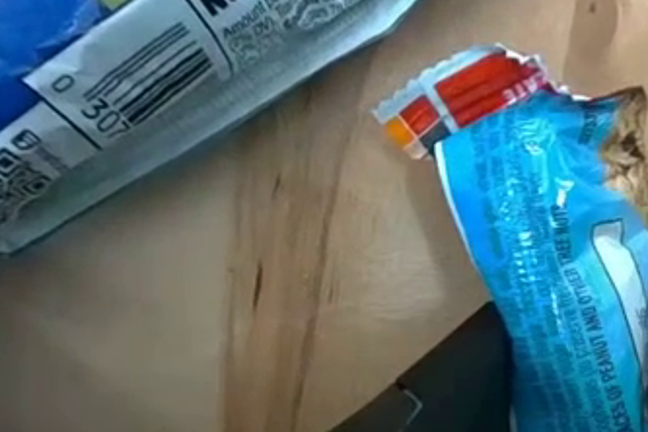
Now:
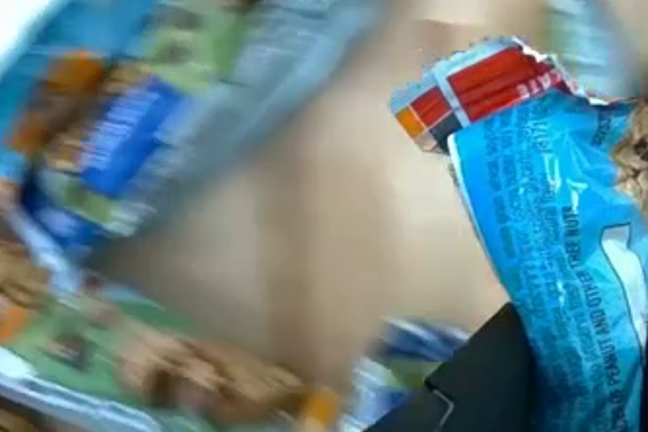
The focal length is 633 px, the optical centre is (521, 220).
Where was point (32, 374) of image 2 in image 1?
out of view
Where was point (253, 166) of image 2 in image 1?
[240, 173]
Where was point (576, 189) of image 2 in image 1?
moved
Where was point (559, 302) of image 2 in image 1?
moved
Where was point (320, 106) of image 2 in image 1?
[376, 86]
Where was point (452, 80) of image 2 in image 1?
moved
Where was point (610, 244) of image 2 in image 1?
moved
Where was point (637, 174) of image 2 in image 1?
moved
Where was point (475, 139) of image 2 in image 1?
moved
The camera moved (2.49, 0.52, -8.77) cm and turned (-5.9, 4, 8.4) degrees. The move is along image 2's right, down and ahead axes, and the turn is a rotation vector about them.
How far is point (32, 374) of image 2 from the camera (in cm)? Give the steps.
Match in image 1: out of view, so can't triangulate
Depth by eye ~ 15.2 cm
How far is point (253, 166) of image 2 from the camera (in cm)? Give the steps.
Match in image 1: (240, 173)
Lens distortion: small
Corrected for the turn = (240, 173) rotated by (5.9, -4, -8.4) degrees = (173, 151)
Parallax in x = 173 - 253 = -80 px
Pixels from centre = 173 - 521 = -348 px
Depth = (focal length * move right - pixels from centre * move ahead) / parallax = (633 * 2.49 - (-348) * (-8.77)) / (-80) = (1576.17 - 3051.96) / (-80) = -1475.79 / (-80) = 18.4 cm
